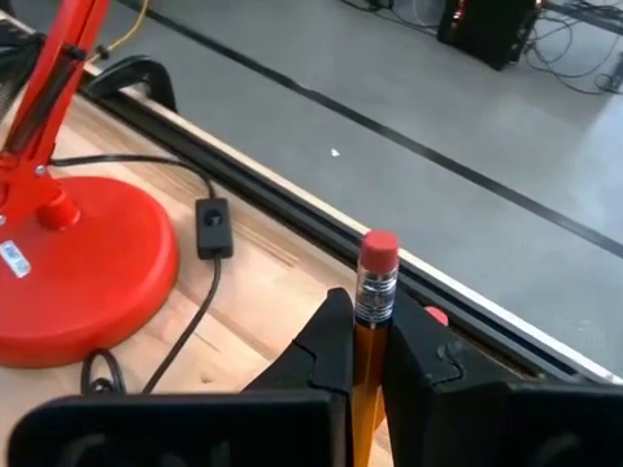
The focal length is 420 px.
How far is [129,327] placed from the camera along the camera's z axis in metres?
0.27

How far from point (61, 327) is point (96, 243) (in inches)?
2.45

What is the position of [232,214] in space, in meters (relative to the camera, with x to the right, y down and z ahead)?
(-0.065, -0.016, 0.354)

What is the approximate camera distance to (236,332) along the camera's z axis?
0.949ft

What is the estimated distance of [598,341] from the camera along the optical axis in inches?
53.05

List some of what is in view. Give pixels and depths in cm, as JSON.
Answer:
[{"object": "orange pencil", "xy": [367, 350], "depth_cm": 8.5}, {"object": "black frame rail", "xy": [288, 195], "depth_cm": 35.7}, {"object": "red eraser", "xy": [378, 251], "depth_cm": 7.9}]

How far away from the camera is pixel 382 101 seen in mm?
2105

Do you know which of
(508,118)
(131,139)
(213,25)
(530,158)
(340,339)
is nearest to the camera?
(340,339)

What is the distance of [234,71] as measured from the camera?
2.15 m

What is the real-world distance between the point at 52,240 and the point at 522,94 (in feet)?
8.32

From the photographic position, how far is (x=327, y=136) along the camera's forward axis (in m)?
1.88

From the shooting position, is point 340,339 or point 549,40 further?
point 549,40

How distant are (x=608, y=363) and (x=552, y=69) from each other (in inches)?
72.92

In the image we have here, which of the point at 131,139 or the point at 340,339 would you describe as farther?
the point at 131,139

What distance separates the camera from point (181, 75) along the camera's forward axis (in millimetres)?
2081

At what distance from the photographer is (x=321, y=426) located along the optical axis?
0.113ft

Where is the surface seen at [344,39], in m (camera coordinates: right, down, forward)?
(0.200, -1.160, 2.508)

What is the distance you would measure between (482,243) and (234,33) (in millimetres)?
1819
